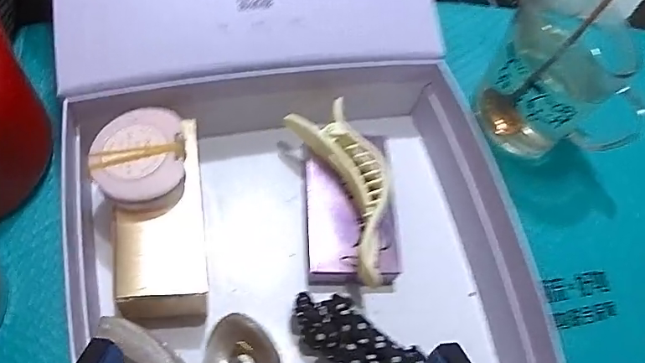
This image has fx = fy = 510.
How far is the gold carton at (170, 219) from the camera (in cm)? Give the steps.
True size ≈ 4.3 cm
Edge pixels: (114, 223), (203, 217)
Size in pixels = √((203 − 114)² + (223 − 217)²) = 89 px
Depth = focal length × true size / size in pixels = 510 × 4.3 / 89 = 24.6 cm
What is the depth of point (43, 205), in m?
0.29
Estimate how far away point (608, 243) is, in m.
0.31
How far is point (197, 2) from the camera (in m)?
0.26
